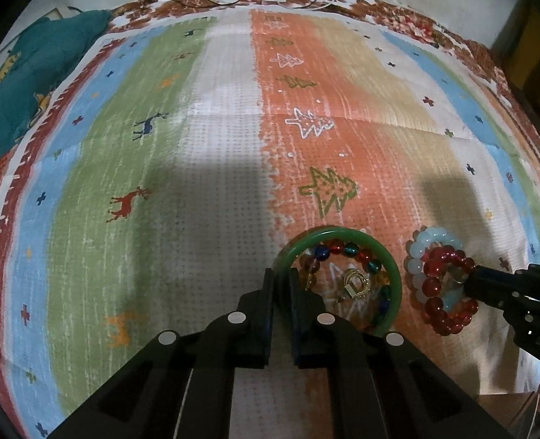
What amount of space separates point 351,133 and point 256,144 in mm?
84

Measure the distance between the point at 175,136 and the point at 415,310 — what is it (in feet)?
0.720

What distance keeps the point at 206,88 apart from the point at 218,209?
141 mm

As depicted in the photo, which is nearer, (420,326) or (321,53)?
(420,326)

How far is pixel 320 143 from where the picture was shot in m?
0.166

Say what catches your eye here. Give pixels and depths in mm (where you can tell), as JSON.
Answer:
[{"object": "striped cloth", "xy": [203, 164], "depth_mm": 151}, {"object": "multi-coloured bead bracelet", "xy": [334, 247]}, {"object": "green bangle", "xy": [348, 232]}, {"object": "teal cloth", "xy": [41, 74]}]

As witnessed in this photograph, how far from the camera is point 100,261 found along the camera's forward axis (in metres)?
0.115

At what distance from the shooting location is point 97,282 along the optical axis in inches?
4.30

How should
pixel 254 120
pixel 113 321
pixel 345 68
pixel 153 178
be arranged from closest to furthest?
pixel 113 321, pixel 153 178, pixel 254 120, pixel 345 68

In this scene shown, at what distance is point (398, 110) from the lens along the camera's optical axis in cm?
20.1

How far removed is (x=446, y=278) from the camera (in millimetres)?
124

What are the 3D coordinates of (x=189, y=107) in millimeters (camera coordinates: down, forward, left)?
(-103, 177, 75)

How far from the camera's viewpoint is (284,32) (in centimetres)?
27.5

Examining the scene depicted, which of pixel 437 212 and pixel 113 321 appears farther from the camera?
pixel 437 212

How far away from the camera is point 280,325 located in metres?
0.110

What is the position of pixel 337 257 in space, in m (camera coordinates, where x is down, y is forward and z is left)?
(0.023, 0.128, -0.040)

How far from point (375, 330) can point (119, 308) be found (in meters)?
0.153

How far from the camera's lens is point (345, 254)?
5.02 inches
